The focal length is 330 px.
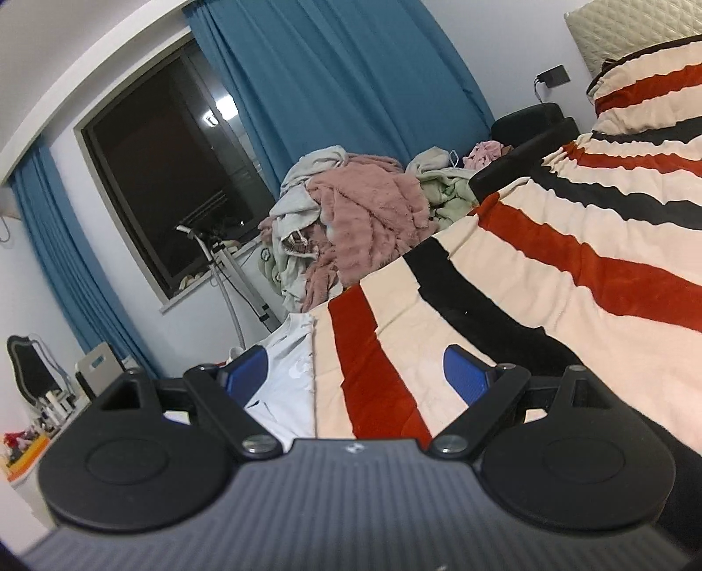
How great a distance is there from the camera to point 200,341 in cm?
185.3

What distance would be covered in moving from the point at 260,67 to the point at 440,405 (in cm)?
190.9

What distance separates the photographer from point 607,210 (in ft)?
1.48

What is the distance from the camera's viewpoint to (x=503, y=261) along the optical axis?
54.3 centimetres

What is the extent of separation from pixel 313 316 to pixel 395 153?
132.6 centimetres

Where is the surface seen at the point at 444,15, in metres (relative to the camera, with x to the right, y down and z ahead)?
(0.535, -1.569, 1.479)

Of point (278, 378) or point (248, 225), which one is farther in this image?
point (248, 225)

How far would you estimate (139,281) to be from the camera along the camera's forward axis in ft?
5.73

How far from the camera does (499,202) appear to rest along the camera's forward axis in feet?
2.31

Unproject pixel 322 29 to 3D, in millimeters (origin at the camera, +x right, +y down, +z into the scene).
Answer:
(-203, -1438, 1532)

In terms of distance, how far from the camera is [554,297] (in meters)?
0.38

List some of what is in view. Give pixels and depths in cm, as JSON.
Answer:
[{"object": "striped blanket", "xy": [571, 272], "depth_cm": 39.5}]

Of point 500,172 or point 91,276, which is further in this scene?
point 91,276

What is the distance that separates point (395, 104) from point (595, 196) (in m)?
1.47

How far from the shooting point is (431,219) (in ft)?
4.45

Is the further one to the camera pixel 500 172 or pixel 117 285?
pixel 117 285

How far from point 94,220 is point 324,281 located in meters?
1.65

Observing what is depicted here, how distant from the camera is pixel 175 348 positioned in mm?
1844
